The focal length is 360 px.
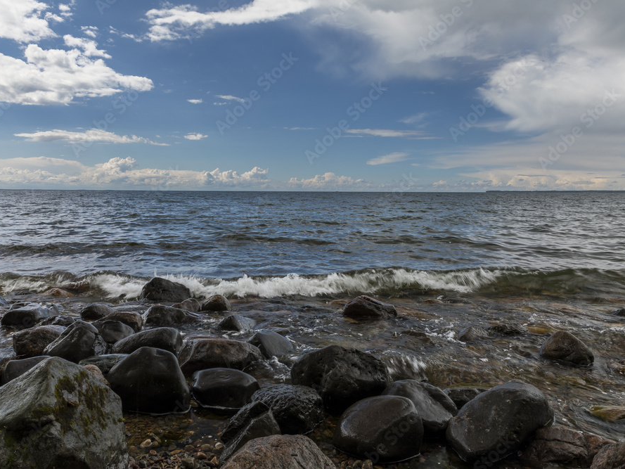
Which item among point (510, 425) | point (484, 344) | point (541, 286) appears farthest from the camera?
point (541, 286)

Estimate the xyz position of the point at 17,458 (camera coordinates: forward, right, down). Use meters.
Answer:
(2.30, -1.93, 1.47)

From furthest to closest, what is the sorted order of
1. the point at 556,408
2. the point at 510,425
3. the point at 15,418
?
1. the point at 556,408
2. the point at 510,425
3. the point at 15,418

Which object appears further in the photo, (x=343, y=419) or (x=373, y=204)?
(x=373, y=204)

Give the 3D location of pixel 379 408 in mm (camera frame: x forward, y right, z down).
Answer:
(3428, 629, 1636)

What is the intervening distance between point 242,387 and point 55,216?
31.5 metres

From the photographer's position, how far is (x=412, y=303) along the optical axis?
9.16 metres

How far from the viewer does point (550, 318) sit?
7.75 meters

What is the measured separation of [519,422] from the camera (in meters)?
3.38

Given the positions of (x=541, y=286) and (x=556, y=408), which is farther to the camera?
(x=541, y=286)

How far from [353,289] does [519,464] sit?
24.2 ft

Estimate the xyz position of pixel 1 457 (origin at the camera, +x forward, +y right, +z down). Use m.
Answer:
(2.28, -2.03, 1.46)

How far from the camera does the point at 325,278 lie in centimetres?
1091

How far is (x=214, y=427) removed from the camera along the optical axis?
139 inches

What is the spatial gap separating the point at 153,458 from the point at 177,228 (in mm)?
21036

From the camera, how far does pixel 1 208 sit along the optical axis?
37.8 metres

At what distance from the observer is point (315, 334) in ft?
21.4

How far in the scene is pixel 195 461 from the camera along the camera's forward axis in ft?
9.74

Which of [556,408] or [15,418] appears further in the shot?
[556,408]

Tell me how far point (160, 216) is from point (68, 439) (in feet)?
97.6

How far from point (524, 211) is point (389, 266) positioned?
40.3 metres

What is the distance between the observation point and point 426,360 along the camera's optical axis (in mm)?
5400

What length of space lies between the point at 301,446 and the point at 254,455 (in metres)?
0.38
